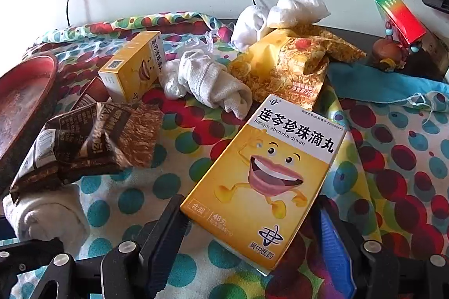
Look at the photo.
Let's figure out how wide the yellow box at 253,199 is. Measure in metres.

0.050 metres

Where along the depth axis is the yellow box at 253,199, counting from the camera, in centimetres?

10.6 centimetres

